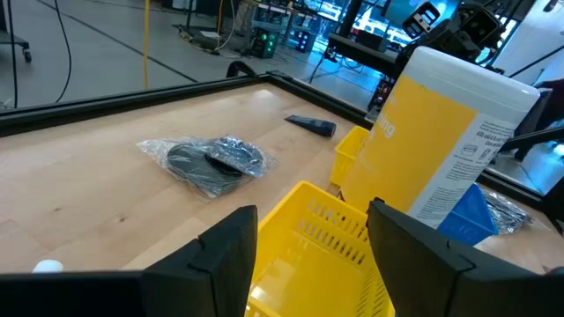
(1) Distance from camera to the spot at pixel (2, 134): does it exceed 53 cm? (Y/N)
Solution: N
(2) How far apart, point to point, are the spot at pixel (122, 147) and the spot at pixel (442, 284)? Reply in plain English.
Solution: My estimate is 36.9 cm.
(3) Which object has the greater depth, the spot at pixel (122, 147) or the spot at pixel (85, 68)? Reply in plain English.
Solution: The farther one is the spot at pixel (85, 68).
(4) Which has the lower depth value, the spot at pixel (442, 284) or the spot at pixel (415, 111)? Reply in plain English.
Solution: The spot at pixel (442, 284), I think.
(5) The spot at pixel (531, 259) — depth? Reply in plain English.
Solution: Its depth is about 42.0 cm.
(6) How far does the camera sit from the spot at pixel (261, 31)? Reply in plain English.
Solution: Close to 482.1 cm.
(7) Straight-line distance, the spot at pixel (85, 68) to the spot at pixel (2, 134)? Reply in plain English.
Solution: Roughly 271.6 cm in a straight line.
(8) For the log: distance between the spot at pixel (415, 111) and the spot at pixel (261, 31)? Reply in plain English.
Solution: Roughly 509.1 cm in a straight line.
